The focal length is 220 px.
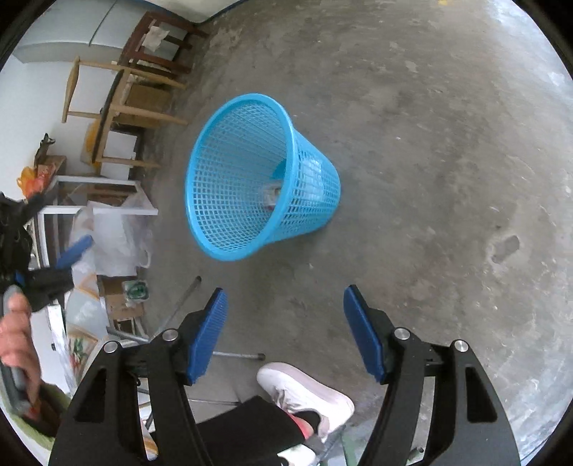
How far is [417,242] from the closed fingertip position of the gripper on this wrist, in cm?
28.5

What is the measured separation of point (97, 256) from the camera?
3.752 ft

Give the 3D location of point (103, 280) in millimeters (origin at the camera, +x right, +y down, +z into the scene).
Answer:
(-1320, 324, 1190)

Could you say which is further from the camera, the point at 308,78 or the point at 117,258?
the point at 117,258

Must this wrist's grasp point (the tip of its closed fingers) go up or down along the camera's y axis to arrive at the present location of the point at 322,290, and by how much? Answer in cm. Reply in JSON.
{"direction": "down", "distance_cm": 7.2}

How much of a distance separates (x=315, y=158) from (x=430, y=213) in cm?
20.6

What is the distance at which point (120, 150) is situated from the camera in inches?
49.43

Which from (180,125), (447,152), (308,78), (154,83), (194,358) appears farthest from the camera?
(154,83)

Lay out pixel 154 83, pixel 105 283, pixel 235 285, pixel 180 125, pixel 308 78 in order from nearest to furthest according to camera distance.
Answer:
1. pixel 308 78
2. pixel 235 285
3. pixel 180 125
4. pixel 154 83
5. pixel 105 283

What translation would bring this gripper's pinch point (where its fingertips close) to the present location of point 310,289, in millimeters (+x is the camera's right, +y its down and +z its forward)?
(54, 72, 317)

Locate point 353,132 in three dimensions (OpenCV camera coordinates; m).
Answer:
(0.134, -0.201, 0.377)

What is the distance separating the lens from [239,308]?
594mm

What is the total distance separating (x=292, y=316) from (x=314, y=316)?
60 mm

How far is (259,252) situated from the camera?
0.537 meters

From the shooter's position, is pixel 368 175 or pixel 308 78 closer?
pixel 368 175

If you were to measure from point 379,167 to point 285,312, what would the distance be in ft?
1.199

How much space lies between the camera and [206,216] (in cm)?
39.2

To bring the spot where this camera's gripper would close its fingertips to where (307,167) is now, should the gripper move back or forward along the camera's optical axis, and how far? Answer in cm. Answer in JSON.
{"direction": "forward", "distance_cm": 15.4}

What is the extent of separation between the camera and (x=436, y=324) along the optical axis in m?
0.284

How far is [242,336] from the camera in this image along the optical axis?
591 millimetres

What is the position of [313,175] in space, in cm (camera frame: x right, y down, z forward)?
(4.1, -8.7, 30.1)

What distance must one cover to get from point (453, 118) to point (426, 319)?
1.141 feet

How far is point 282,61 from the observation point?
48.7 centimetres

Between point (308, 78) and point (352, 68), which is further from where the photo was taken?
point (308, 78)

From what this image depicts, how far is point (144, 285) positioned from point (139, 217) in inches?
17.68

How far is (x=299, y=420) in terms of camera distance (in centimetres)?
33.8

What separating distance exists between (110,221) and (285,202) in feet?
5.152
